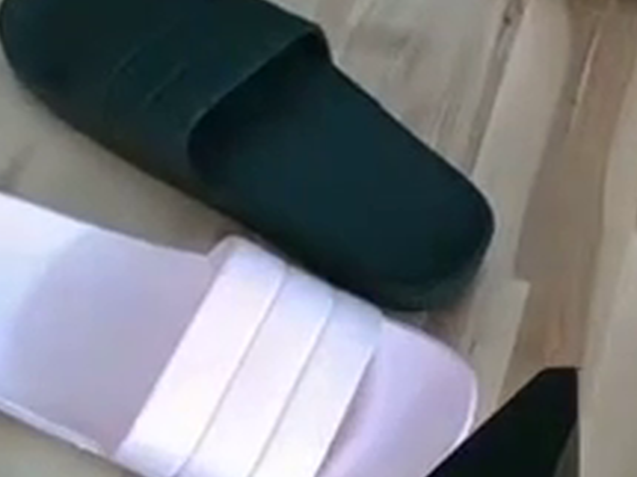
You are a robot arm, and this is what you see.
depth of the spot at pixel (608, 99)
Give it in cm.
51.7 cm

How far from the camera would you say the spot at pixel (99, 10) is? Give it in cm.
46.3 cm

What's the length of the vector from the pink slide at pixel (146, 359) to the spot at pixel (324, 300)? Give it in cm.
7.2 cm

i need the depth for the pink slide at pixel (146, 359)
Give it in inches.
16.0 in

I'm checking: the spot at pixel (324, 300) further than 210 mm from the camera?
yes

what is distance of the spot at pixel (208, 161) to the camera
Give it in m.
0.435 m

